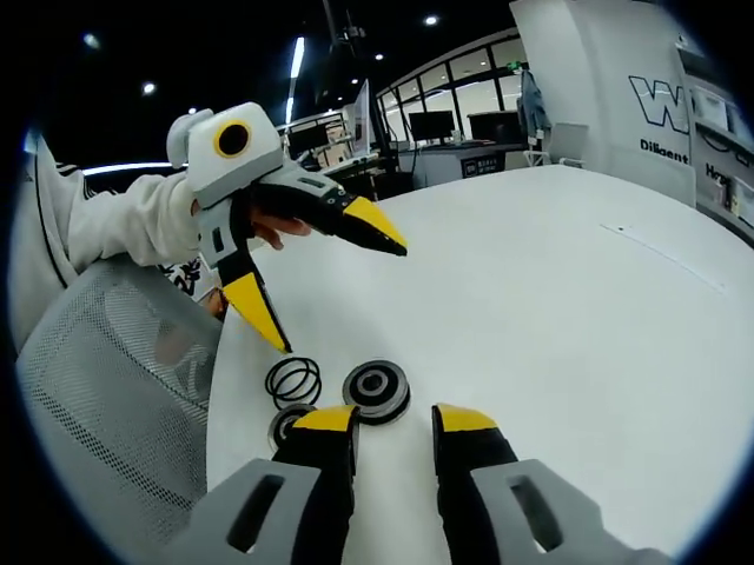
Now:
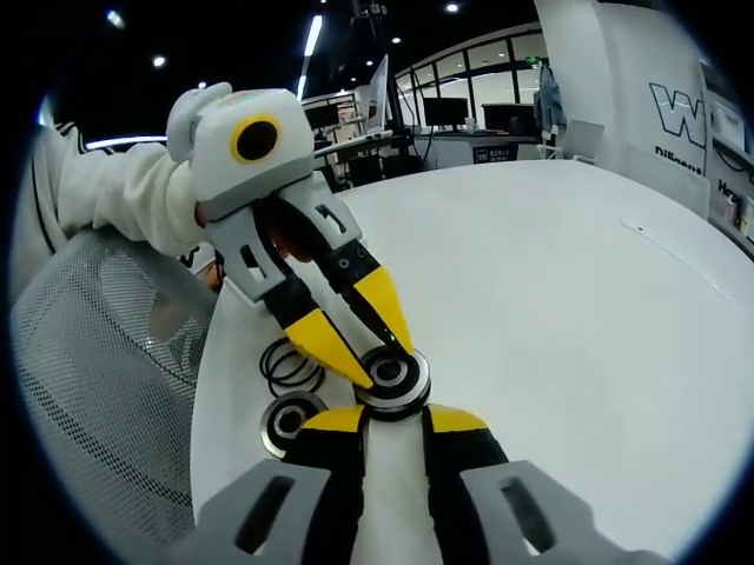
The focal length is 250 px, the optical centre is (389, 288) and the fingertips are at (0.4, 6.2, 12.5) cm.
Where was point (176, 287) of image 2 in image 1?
[179, 314]
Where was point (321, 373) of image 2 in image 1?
[318, 387]
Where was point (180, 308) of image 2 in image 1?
[185, 334]
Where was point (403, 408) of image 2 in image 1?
[388, 413]
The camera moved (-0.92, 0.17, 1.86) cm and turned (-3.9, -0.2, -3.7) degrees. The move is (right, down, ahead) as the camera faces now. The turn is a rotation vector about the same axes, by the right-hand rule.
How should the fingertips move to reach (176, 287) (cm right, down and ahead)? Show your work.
Same point in image 1: (179, 314)
Lens distortion: too large to triangulate
Depth by eye ≈ 20.7 cm
Right of the camera ≈ -24.3 cm
Down from the camera ≈ -0.1 cm
From the fingertips = (right, down, depth) − fingertips = (-24.3, -0.1, 20.7) − (0.4, 6.2, 12.5) = (-24.7, -6.3, 8.2) cm
Would the fingertips close on that exact spot? no
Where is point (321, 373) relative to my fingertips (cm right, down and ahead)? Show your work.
Same point in image 1: (318, 387)
Lens distortion: too large to triangulate
Depth by eye ≈ 14.9 cm
Right of the camera ≈ -4.3 cm
Down from the camera ≈ 5.4 cm
From the fingertips = (right, down, depth) − fingertips = (-4.3, 5.4, 14.9) − (0.4, 6.2, 12.5) = (-4.7, -0.8, 2.4) cm
Would the fingertips close on that exact spot? no
